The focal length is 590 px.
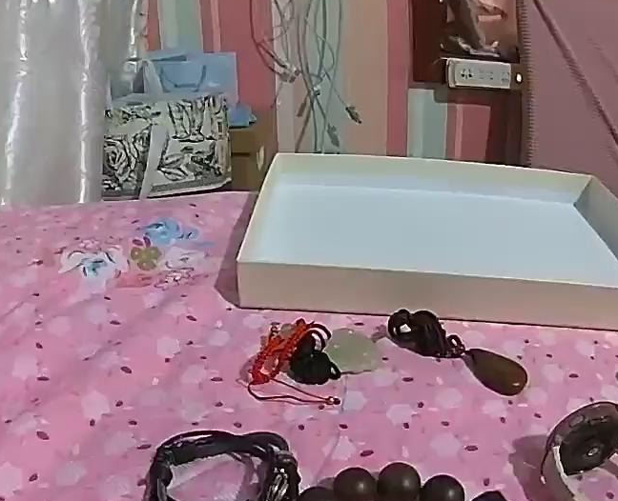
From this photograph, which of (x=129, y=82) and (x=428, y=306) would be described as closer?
(x=428, y=306)

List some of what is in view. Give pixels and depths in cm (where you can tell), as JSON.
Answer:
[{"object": "pink floral quilt", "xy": [47, 396], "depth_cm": 28.2}, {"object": "black braided cord bracelet", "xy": [218, 491]}, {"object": "white-strapped wristwatch", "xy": [609, 472], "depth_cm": 25.0}, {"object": "shallow white rectangular cardboard tray", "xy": [466, 291], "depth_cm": 36.7}]

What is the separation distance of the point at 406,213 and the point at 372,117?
0.813m

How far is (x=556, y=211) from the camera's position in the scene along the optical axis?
556mm

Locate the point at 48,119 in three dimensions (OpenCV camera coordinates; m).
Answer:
(-0.312, -0.170, 0.665)

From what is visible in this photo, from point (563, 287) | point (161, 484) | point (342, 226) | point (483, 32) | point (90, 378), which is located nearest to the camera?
point (161, 484)

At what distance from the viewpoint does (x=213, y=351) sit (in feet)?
1.105

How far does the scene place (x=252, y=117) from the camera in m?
1.101

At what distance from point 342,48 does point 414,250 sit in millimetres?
886

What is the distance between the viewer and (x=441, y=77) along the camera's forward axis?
1.259 meters

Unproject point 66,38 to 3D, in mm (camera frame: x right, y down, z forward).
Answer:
(-285, -271, 651)

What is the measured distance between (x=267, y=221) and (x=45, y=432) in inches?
11.13

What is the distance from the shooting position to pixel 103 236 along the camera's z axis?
1.562 ft

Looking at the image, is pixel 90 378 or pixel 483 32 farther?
pixel 483 32

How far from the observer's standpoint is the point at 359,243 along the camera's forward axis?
0.469 meters

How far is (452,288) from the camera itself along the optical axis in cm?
36.6

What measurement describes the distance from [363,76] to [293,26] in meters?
0.186

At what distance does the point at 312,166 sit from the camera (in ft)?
1.913
